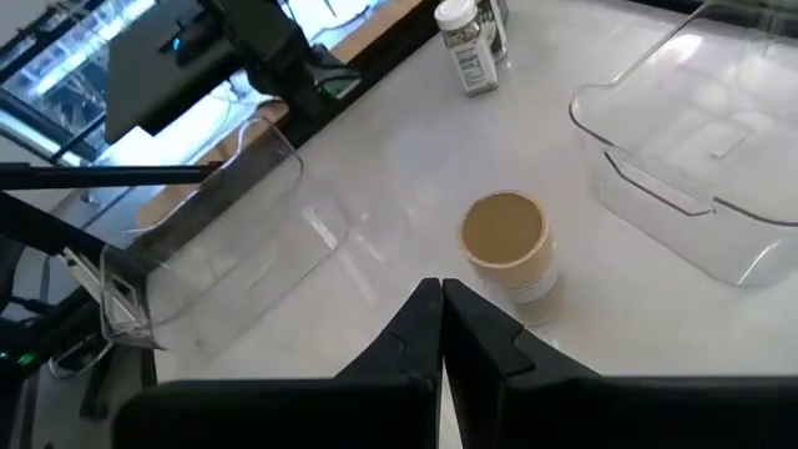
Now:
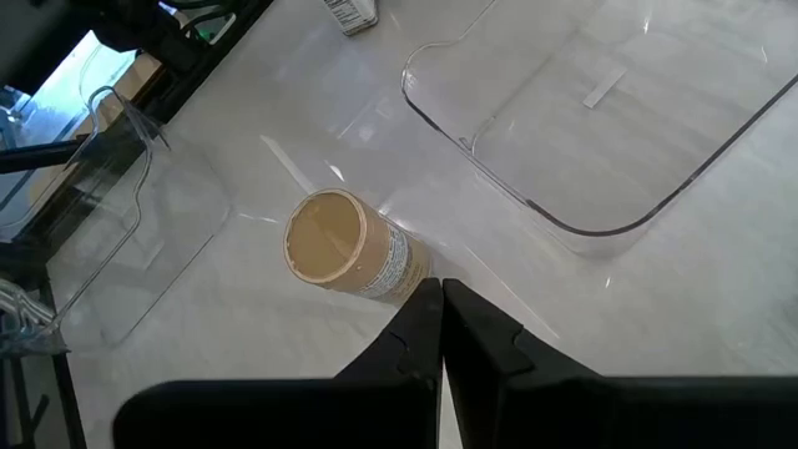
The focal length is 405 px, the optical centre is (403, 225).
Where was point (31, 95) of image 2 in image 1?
[152, 135]
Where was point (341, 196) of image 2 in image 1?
[522, 198]
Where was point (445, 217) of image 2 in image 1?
[579, 248]
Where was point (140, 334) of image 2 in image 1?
[240, 345]
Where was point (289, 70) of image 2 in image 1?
[412, 121]
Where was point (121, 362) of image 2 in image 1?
[216, 371]
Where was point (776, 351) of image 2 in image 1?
out of view
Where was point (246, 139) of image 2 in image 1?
[366, 175]
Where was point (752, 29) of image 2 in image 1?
out of view
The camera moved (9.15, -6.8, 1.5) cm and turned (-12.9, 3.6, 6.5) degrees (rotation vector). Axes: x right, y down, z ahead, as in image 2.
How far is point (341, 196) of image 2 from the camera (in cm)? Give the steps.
In image 1: (522, 198)
Lens distortion: small
Without the rotation = (522, 198) rotated by (12.9, -3.6, -6.5) degrees = (490, 92)
Parallax in x = 490 - 341 = 149 px
Pixels from centre = 490 - 403 = 87 px
Depth = (focal length * move right - pixels from centre * move ahead) / parallax = (405 * 9.15 - 87 * 1.5) / 149 = (3705.75 - 130.5) / 149 = 3575.25 / 149 = 24.0 cm
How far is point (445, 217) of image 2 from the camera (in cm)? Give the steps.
In image 1: (579, 248)
Lens distortion: small
Without the rotation = (579, 248) rotated by (12.9, -3.6, -6.5) degrees = (549, 138)
Parallax in x = 549 - 445 = 104 px
Pixels from centre = 549 - 403 = 146 px
Depth = (focal length * move right - pixels from centre * move ahead) / parallax = (405 * 9.15 - 146 * 1.5) / 104 = (3705.75 - 219) / 104 = 3486.75 / 104 = 33.5 cm
